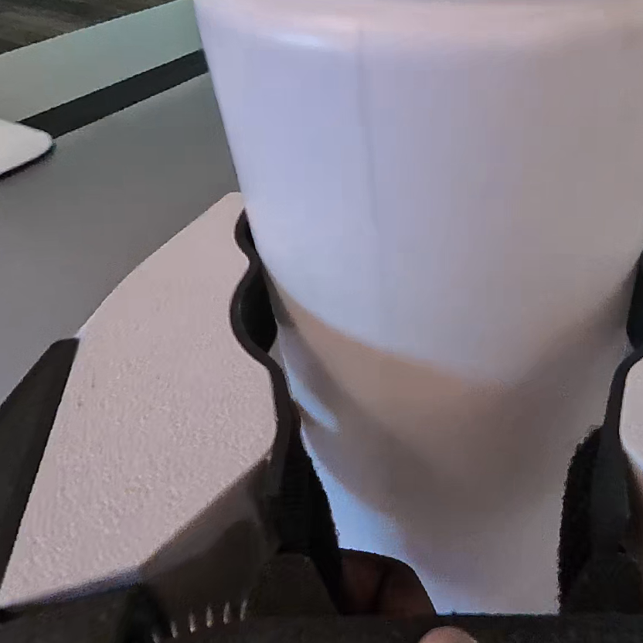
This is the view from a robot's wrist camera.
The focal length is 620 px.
Query: Depth to the spot at x=99, y=418, please.
A) 0.085m
B) 0.249m
C) 0.425m
D) 0.146m
Result: A) 0.085m
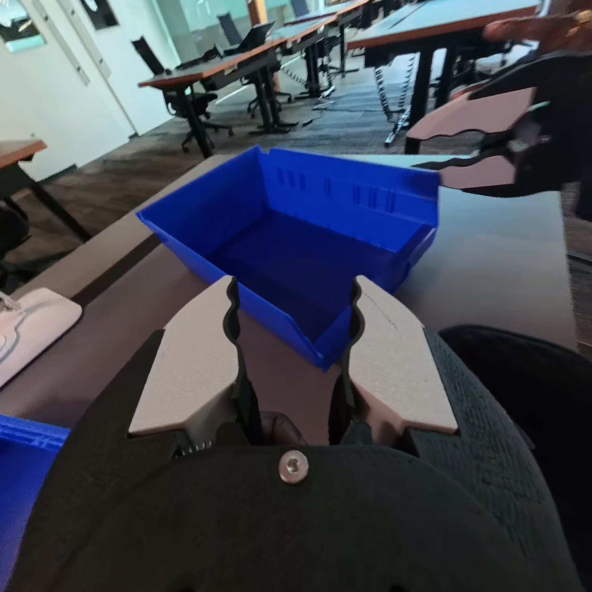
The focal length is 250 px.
Query: Depth to the spot at x=208, y=166, please.
A) 0.297m
B) 0.669m
C) 0.445m
D) 1.004m
Result: B) 0.669m
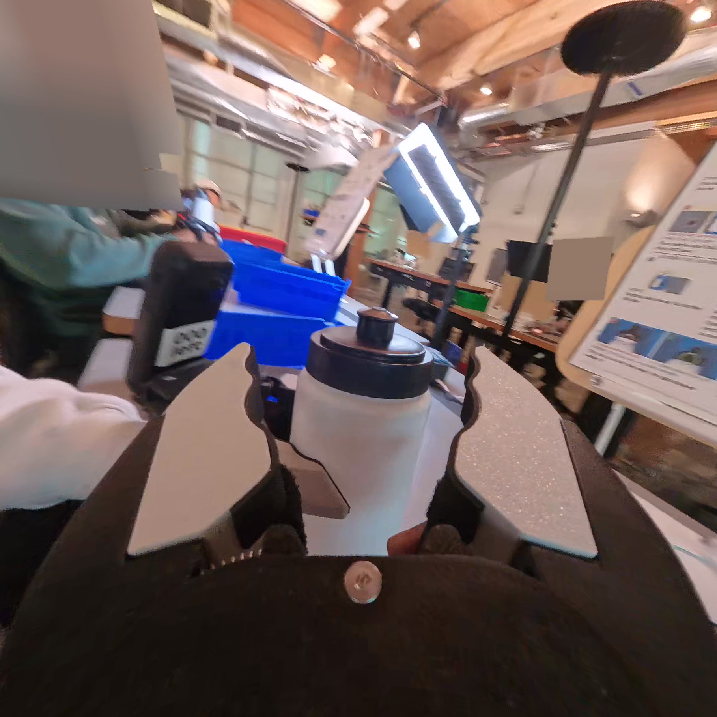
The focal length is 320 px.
Query: Depth to the spot at x=474, y=609, please.
A) 0.072m
B) 0.046m
Result: B) 0.046m
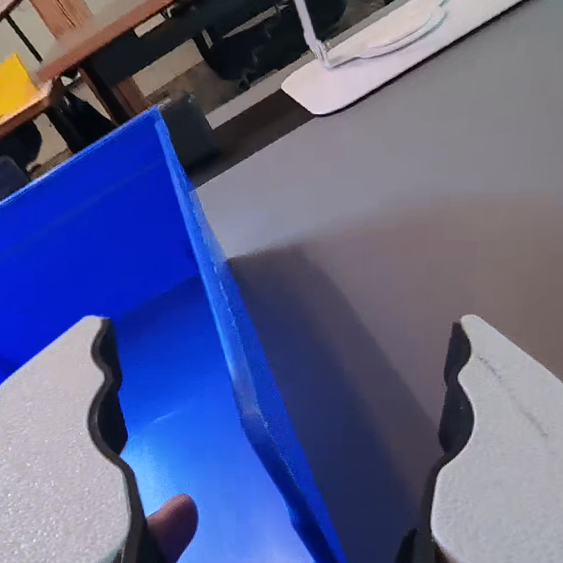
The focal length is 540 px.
Query: Depth to the spot at x=326, y=334, please.
A) 0.271m
B) 0.430m
Result: A) 0.271m
